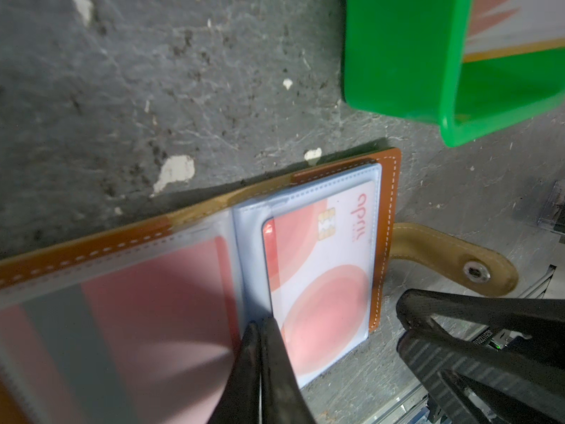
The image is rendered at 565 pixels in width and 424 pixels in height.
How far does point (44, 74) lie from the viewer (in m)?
0.045

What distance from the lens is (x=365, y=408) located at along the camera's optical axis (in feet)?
0.653

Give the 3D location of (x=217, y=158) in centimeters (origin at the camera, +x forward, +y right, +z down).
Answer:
(7.2, -2.1, -1.6)

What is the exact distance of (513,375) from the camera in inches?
3.64

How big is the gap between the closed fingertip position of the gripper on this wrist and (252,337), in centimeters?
1.6

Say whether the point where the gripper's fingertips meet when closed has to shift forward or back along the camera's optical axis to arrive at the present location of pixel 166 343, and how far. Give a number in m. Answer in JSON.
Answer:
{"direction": "back", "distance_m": 0.024}

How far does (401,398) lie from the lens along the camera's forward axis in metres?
0.239

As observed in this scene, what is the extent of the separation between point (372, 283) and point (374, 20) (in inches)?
4.25

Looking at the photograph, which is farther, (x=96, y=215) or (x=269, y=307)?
(x=269, y=307)

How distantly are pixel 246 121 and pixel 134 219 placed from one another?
0.043m

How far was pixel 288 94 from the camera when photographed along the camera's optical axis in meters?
0.079

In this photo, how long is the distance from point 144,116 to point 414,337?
0.417 feet

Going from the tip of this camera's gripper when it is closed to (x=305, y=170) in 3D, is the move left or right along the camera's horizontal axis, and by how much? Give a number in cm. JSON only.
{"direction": "right", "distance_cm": 1.8}

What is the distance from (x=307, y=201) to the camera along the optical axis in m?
0.086

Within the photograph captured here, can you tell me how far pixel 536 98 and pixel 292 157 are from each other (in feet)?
0.301

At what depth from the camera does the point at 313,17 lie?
76 mm

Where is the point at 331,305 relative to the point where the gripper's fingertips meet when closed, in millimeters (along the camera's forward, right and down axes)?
(16, 31, -7)

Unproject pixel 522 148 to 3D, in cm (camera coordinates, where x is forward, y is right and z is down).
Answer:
(21.7, 20.1, -5.1)

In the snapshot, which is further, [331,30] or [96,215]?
[331,30]

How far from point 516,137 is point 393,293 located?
0.517 ft

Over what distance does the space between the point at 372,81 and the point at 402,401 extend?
0.911 feet

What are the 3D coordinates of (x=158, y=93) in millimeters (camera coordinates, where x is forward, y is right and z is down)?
(58, -33, -29)

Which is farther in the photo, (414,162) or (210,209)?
(414,162)

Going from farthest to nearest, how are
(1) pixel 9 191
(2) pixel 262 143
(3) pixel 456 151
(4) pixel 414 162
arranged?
(3) pixel 456 151 > (4) pixel 414 162 > (2) pixel 262 143 > (1) pixel 9 191

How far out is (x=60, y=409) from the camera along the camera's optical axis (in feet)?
0.198

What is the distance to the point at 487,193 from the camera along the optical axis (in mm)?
204

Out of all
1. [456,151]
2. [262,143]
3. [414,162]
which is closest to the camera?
[262,143]
